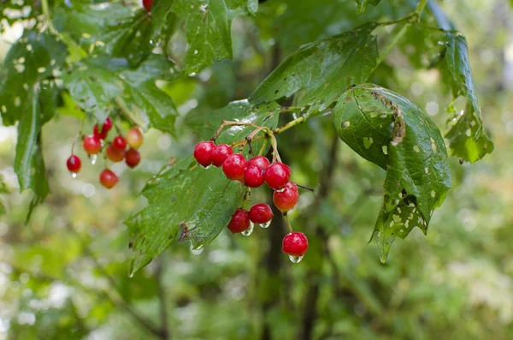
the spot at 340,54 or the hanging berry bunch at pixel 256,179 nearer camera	The hanging berry bunch at pixel 256,179
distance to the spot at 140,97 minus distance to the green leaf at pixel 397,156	8 cm
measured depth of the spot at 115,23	33 cm
